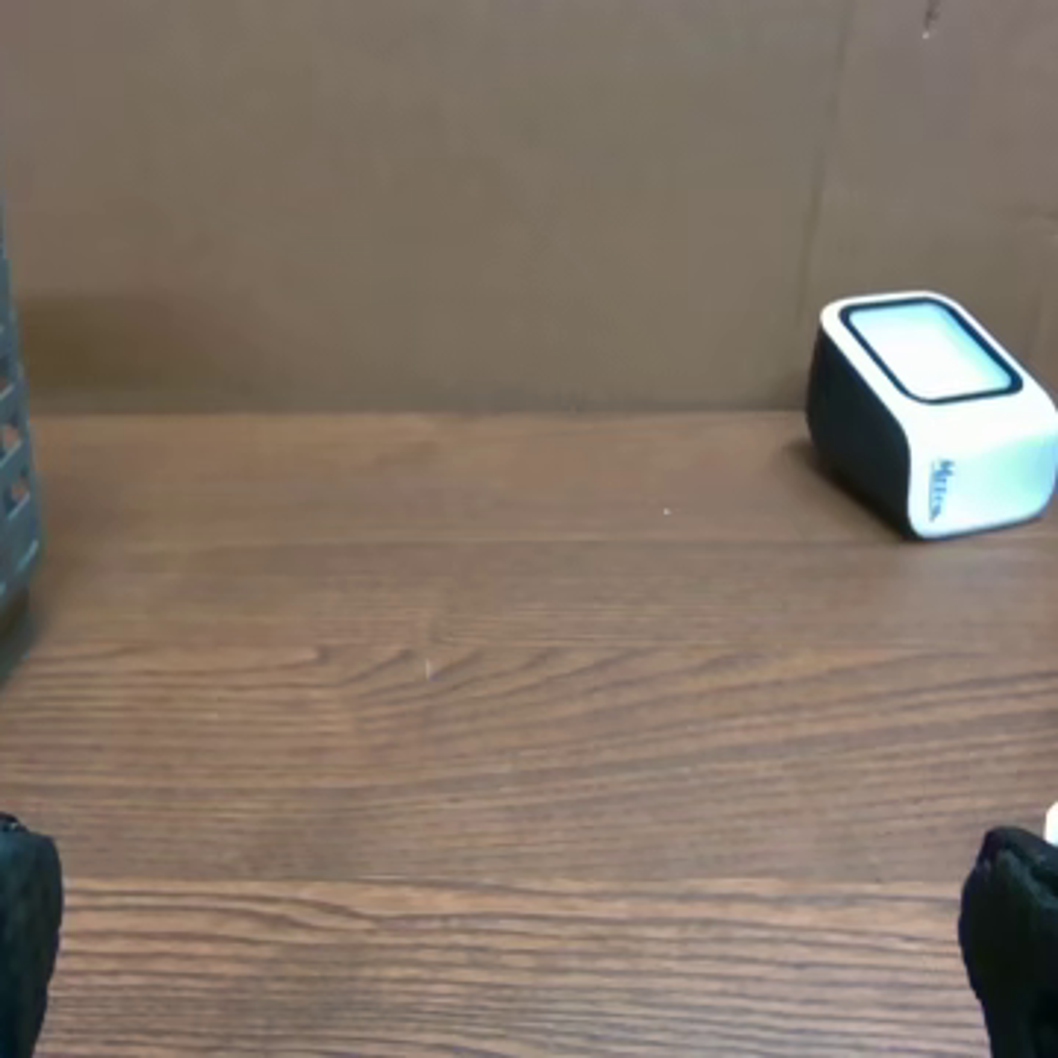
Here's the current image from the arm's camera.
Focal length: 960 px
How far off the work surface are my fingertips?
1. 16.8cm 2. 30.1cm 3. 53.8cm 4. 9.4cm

1

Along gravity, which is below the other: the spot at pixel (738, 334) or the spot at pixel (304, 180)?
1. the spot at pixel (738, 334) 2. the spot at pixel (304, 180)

1

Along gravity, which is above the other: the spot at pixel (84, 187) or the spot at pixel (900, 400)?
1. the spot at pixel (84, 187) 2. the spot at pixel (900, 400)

1

